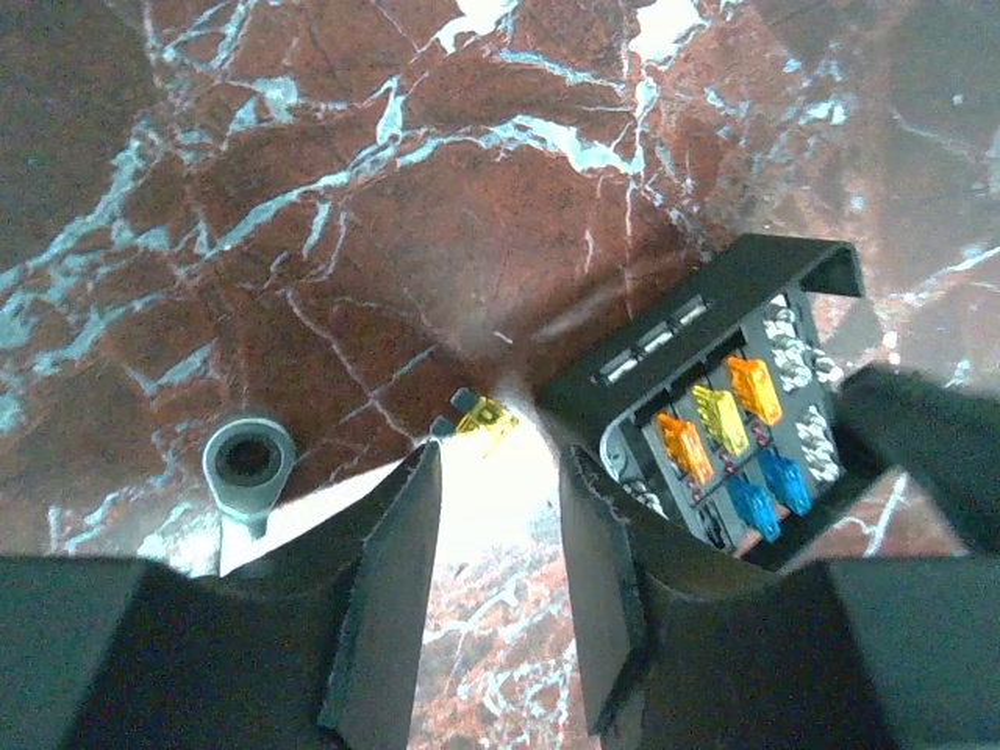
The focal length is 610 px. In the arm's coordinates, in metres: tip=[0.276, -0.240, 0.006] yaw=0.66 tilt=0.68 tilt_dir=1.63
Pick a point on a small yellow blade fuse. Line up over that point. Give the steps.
Small yellow blade fuse: at (716, 405)
Going straight down, the gripper lands at: (459, 433)
Gap right in the picture ≈ 0.058 m
Gap up in the picture ≈ 0.008 m
Picture right, in the arm's axes = (cos(yaw), sin(yaw)) = (cos(0.66), sin(0.66)) = (0.790, 0.613)
Picture up, in the arm's axes = (-sin(yaw), cos(yaw)) = (-0.613, 0.790)
Move = gap right × picture right + gap up × picture up = 0.058 × (0.790, 0.613) + 0.008 × (-0.613, 0.790) = (0.041, 0.042) m
New position = tip + move = (0.276, -0.240) + (0.041, 0.042) = (0.317, -0.198) m
Distance to move = √(0.041² + 0.042²) = 0.059 m
Already lined up (within 0.02 m)? 0.059 ≥ 0.02, so no
